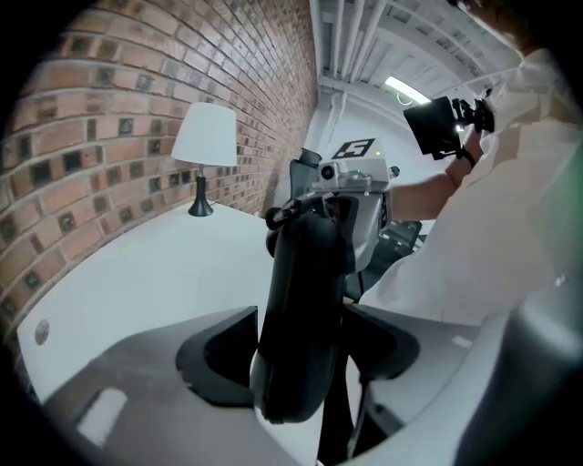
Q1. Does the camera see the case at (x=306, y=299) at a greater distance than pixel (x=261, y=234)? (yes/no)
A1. No.

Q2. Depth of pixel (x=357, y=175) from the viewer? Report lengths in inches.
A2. 5.6 inches.

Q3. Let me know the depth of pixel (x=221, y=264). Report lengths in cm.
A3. 30.9 centimetres.

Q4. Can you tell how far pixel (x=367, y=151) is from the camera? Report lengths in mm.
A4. 136 millimetres.

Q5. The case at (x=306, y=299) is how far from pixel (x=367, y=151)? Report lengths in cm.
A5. 16.9 centimetres.

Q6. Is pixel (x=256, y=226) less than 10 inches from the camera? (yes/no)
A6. No.

